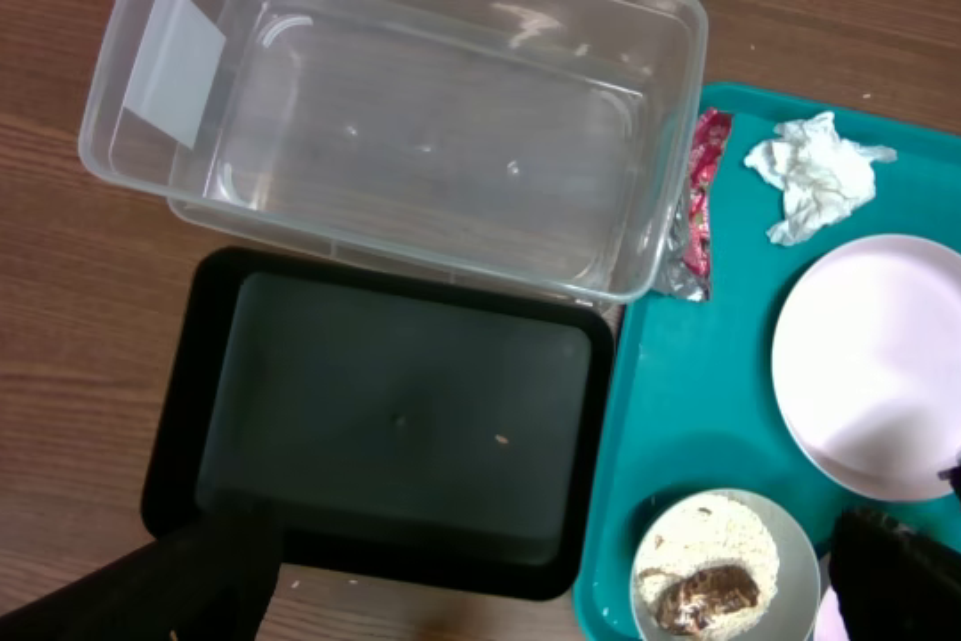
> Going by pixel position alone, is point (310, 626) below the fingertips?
Yes
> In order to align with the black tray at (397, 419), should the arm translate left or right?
Left
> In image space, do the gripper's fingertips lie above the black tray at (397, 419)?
No
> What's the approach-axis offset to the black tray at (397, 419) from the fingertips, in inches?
10.1in
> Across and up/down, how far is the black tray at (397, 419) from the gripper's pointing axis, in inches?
4.3in to the left, 6.4in down
